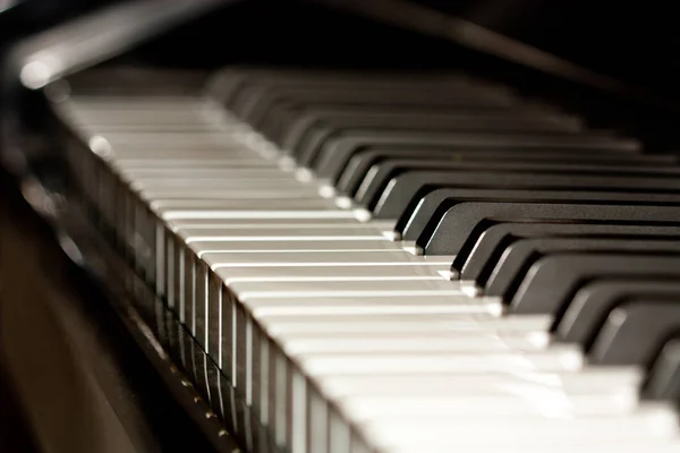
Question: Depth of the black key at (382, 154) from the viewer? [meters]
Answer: 0.499 m

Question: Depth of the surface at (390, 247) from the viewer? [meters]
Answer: 0.431 m

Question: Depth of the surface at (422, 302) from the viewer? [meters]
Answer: 0.386 m

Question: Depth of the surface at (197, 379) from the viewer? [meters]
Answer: 0.417 m

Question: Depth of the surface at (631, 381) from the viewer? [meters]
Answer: 0.348 m

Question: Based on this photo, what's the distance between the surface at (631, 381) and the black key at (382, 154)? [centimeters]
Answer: 16.4 cm

